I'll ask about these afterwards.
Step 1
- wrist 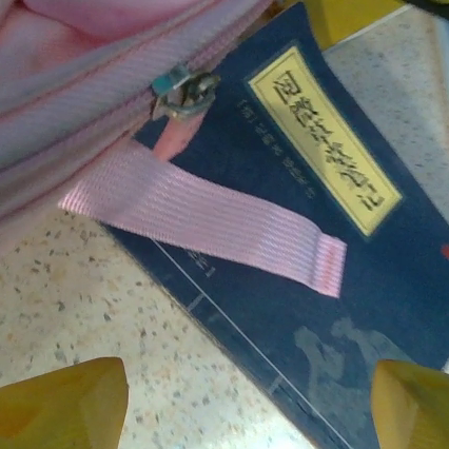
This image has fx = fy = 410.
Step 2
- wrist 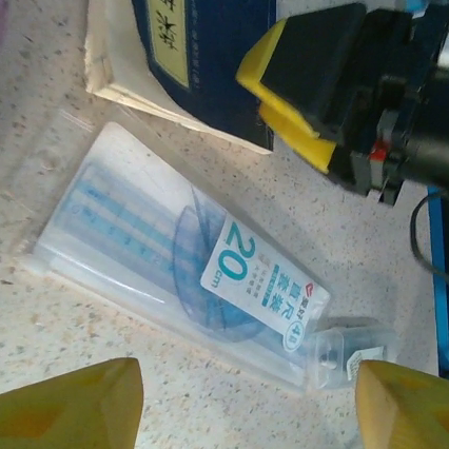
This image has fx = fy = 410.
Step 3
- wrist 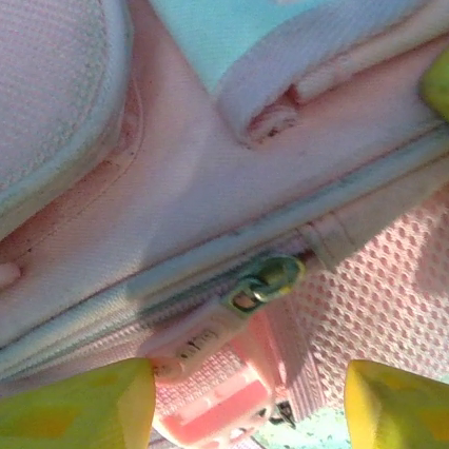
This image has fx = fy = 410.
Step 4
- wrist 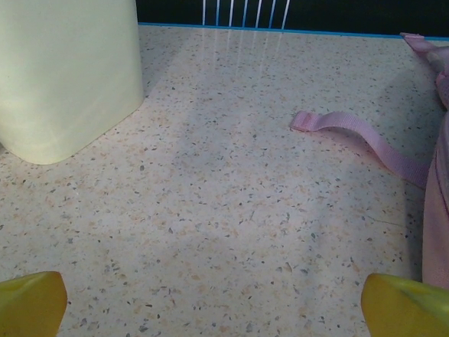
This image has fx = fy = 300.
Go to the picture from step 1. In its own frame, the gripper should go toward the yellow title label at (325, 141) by 3.6 cm to the right and 2.2 cm up.
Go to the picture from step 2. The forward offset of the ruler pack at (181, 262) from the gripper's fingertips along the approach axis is 12.9 cm.
